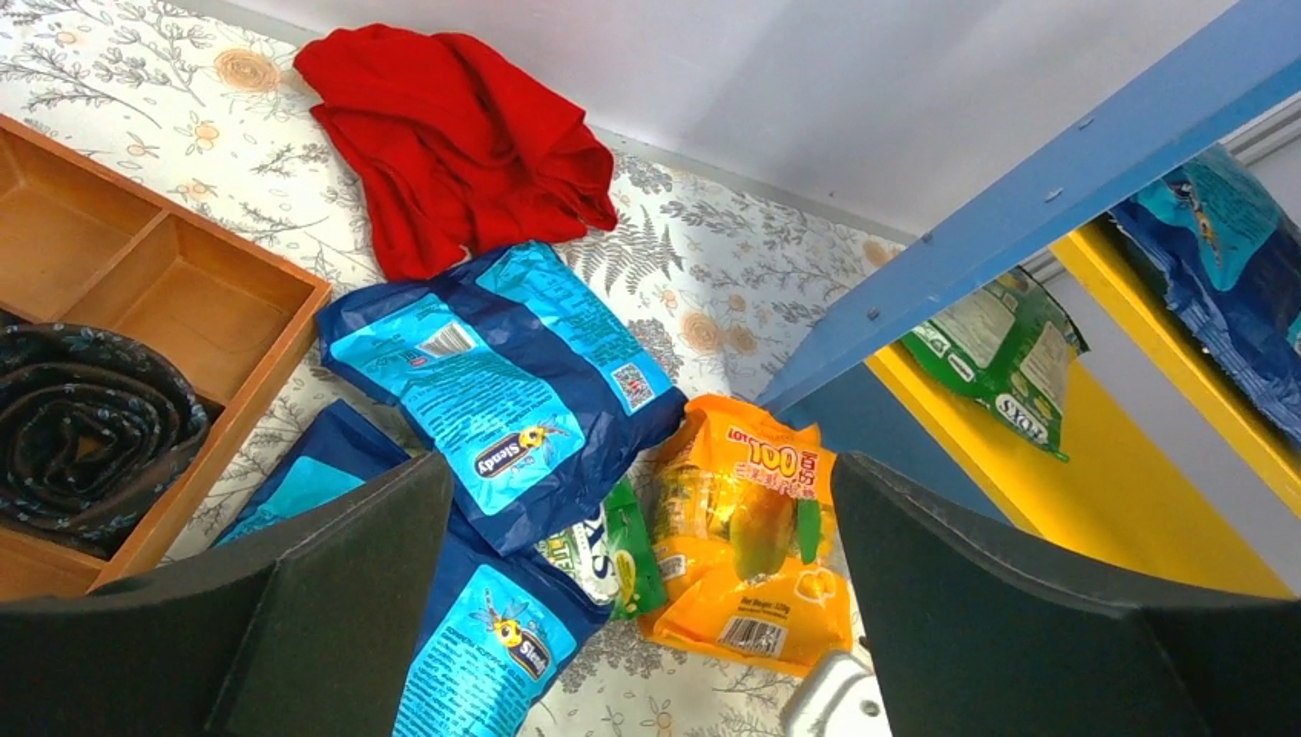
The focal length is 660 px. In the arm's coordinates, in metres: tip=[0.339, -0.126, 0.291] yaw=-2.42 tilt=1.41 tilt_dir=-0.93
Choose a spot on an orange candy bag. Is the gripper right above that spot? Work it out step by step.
Orange candy bag: pixel (747, 541)
Where the gripper would land: (411, 629)
Gap right in the image ≈ 0.185 m
Gap up in the image ≈ 0.059 m
Image right, in the arm's axes = (cos(yaw), sin(yaw)) = (cos(-2.42), sin(-2.42)) = (-0.751, -0.661)
Image up, in the arm's axes = (-sin(yaw), cos(yaw)) = (0.661, -0.751)
Move = gap right · image right + gap up · image up = 0.185 · (-0.751, -0.661) + 0.059 · (0.661, -0.751) = (-0.100, -0.167) m
Target = tip + move = (0.339, -0.126) + (-0.100, -0.167) = (0.239, -0.293) m
Length of the move = √((-0.100)² + (-0.167)²) = 0.195 m
Lined up (within 0.02 m)? 0.195 ≥ 0.02, so no
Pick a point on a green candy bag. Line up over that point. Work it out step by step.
Green candy bag: pixel (1001, 344)
Where the gripper would land: (411, 629)
Gap right in the image ≈ 0.330 m
Gap up in the image ≈ 0.188 m
Image right, in the arm's axes = (cos(yaw), sin(yaw)) = (cos(-2.42), sin(-2.42)) = (-0.751, -0.661)
Image up, in the arm's axes = (-sin(yaw), cos(yaw)) = (0.661, -0.751)
Move = gap right · image right + gap up · image up = 0.330 · (-0.751, -0.661) + 0.188 · (0.661, -0.751) = (-0.124, -0.359) m
Target = tip + move = (0.339, -0.126) + (-0.124, -0.359) = (0.215, -0.485) m
Length of the move = √((-0.124)² + (-0.359)²) = 0.380 m
Lined up before moving (within 0.02 m)? 0.380 ≥ 0.02, so no
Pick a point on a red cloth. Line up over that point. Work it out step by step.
Red cloth: pixel (476, 157)
Where the gripper would land: (411, 629)
Gap right in the image ≈ -0.020 m (as if seen from straight overhead; perspective puts the point's pixel right of the landing spot)
Gap up in the image ≈ 0.306 m
Image right, in the arm's axes = (cos(yaw), sin(yaw)) = (cos(-2.42), sin(-2.42)) = (-0.751, -0.661)
Image up, in the arm's axes = (-sin(yaw), cos(yaw)) = (0.661, -0.751)
Move = gap right · image right + gap up · image up = -0.020 · (-0.751, -0.661) + 0.306 · (0.661, -0.751) = (0.217, -0.217) m
Target = tip + move = (0.339, -0.126) + (0.217, -0.217) = (0.556, -0.343) m
Length of the move = √(0.217² + (-0.217)²) = 0.307 m
Lined up before moving (within 0.02 m)? 0.307 ≥ 0.02, so no
